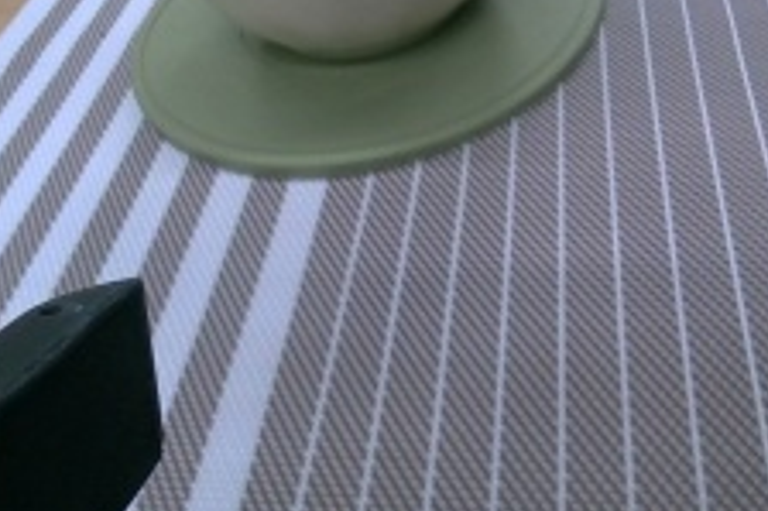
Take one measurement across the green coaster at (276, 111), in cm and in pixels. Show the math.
Physical size ~ 14.5 cm
Edge pixels: (146, 109), (600, 3)
Size in the image = sqrt((600 - 146)**2 + (109 - 3)**2) = 466 px
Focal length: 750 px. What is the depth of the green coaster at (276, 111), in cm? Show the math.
Distance = focal length * physical size / size in the image = 750 * 14.5 / 466 = 23.3 cm
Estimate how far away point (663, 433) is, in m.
0.145
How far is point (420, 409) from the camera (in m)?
0.156
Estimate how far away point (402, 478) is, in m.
0.146
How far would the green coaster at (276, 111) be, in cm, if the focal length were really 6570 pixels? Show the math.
Distance = focal length * physical size / size in the image = 6570 * 14.5 / 466 = 204.4 cm
